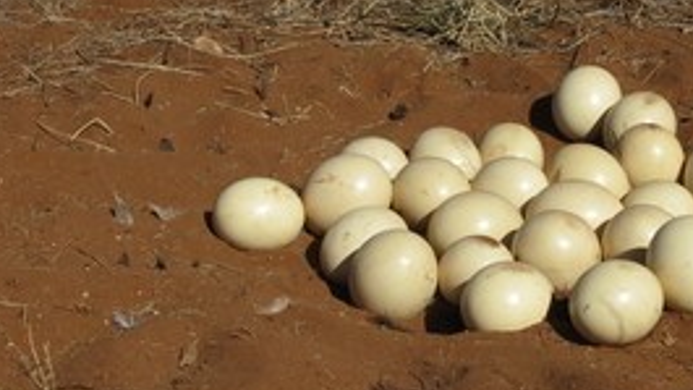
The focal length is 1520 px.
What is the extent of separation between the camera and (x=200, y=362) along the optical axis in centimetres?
364

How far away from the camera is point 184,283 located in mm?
4048

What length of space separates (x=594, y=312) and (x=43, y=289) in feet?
4.58

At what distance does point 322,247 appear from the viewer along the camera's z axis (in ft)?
14.0

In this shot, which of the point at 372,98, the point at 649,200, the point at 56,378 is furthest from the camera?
the point at 372,98

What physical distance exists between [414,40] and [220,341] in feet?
6.78

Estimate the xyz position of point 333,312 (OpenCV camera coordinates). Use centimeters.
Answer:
(-3, 31, 400)

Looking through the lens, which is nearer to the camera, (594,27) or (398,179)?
(398,179)

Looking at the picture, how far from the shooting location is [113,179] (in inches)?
181

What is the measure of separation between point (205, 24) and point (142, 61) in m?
0.37

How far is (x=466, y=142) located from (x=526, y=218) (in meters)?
0.52

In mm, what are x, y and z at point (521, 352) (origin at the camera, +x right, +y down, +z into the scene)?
(422, 378, 3628)

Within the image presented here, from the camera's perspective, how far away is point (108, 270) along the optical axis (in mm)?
4091

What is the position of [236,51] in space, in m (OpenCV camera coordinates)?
(-0.39, -0.51, 5.46)

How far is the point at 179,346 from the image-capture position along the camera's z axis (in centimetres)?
369

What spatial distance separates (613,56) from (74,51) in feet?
6.20

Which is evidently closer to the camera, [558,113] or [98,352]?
[98,352]

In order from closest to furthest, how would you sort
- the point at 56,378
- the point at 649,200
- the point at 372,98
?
1. the point at 56,378
2. the point at 649,200
3. the point at 372,98

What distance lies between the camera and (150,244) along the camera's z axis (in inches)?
170

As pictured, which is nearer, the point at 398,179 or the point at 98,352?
the point at 98,352

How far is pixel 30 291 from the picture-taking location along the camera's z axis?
3.90m

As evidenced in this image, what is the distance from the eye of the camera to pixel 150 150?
15.9 feet

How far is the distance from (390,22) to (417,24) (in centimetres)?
10
